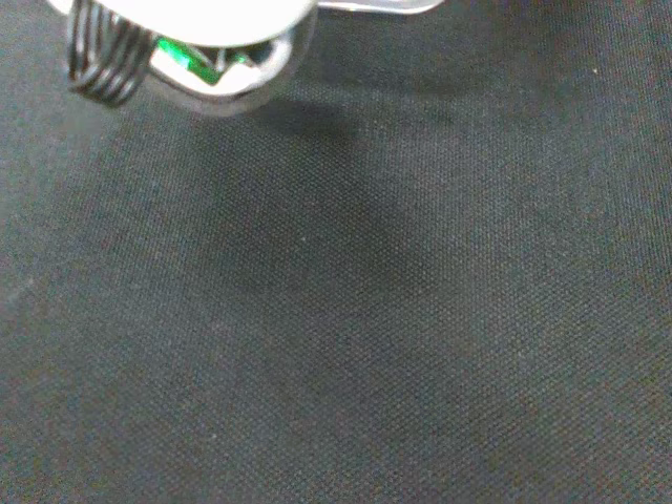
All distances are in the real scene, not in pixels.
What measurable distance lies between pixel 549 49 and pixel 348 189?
2.21 inches

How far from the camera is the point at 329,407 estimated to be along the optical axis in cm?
10.6

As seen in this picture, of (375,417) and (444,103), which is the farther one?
(444,103)

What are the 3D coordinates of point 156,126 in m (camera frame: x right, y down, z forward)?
(-0.037, -0.026, 0.131)

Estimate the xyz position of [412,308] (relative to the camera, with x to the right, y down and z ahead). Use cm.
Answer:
(1.3, 1.0, 11.4)

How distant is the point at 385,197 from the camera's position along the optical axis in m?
0.124

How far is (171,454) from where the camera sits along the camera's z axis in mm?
103

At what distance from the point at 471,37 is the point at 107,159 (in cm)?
8.1

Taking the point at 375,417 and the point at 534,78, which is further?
the point at 534,78

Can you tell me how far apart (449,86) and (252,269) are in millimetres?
58

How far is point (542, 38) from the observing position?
0.464 ft

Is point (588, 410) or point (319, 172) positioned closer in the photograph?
point (588, 410)

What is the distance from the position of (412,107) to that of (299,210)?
0.110 feet

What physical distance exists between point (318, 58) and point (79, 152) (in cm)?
5.3

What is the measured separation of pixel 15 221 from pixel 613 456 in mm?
113

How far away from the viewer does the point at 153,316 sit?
0.371 feet

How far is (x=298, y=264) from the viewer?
118 millimetres

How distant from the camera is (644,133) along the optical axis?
0.427 feet

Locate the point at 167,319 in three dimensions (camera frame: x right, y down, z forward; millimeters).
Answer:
(-30, 12, 113)

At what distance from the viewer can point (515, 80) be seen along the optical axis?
0.447 ft

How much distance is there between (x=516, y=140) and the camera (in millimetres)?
130
